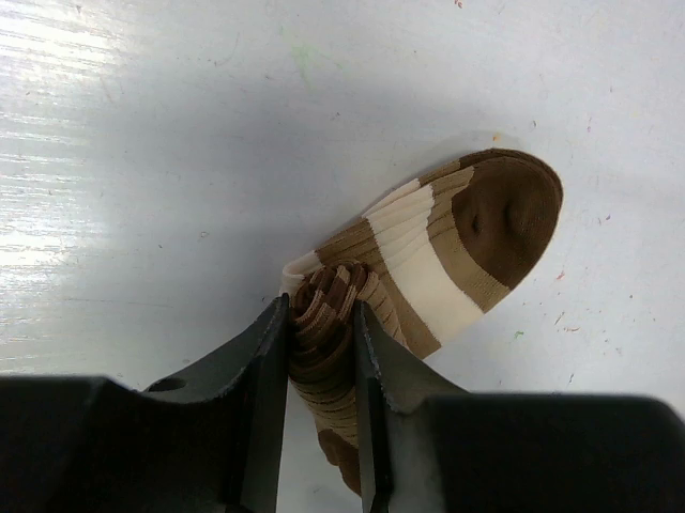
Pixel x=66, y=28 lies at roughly 11.0 cm from the camera.
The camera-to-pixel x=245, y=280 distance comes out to 15.3 cm.
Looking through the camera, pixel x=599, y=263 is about 23.5 cm away.
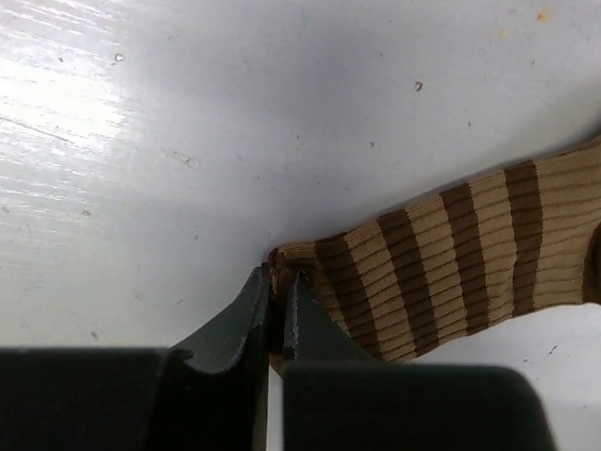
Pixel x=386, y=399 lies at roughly 3.1 cm from the camera.
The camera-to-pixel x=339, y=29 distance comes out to 11.8 cm.
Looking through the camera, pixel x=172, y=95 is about 11.8 cm away.
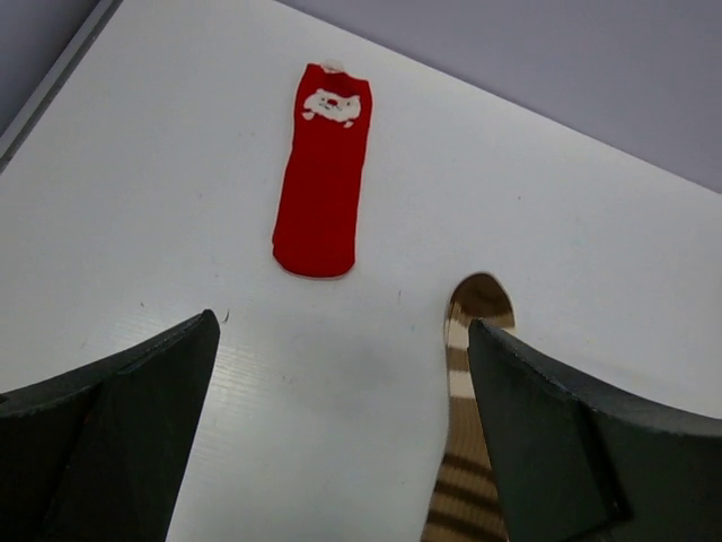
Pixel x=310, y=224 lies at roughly 43.3 cm from the camera.
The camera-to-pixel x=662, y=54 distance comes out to 47.9 cm.
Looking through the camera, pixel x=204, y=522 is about 33.1 cm away.
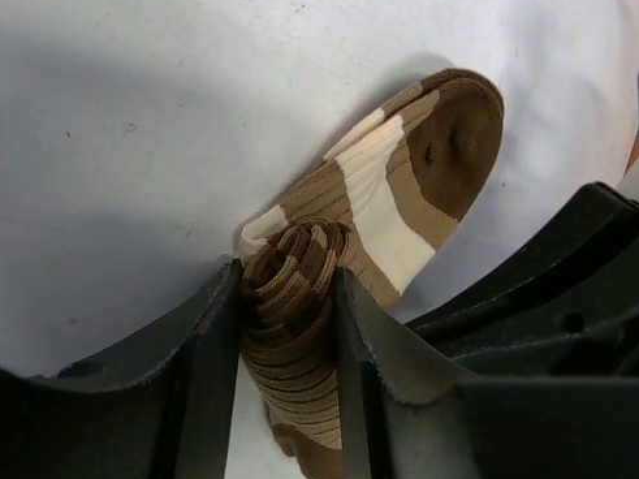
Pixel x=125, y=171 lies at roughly 12.0 cm from the camera.
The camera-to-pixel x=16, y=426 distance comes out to 3.1 cm.
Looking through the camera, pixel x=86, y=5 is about 10.3 cm away.
